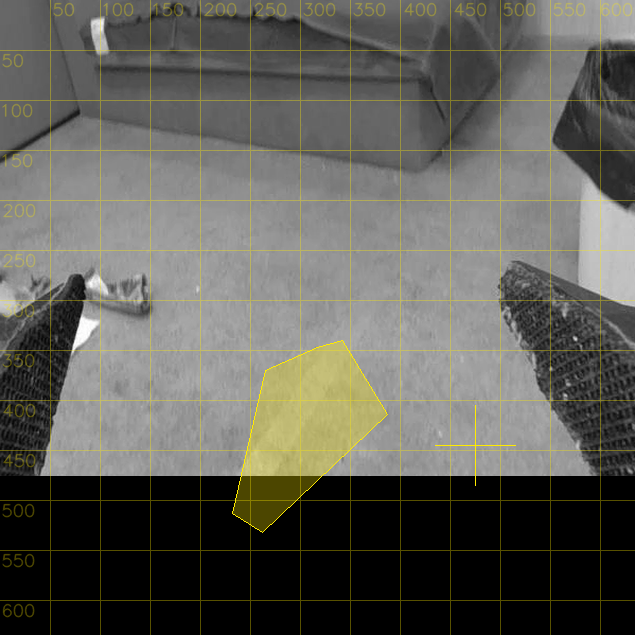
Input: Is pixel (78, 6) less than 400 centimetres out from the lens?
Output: yep
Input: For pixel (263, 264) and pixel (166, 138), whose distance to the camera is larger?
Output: pixel (166, 138)
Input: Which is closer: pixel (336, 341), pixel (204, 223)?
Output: pixel (336, 341)
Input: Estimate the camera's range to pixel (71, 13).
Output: 169 centimetres
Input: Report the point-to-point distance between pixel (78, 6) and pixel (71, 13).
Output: 3 centimetres
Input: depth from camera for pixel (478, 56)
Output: 113 centimetres
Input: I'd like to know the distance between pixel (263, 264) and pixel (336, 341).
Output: 24 centimetres
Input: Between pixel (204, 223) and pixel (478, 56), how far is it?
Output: 65 centimetres
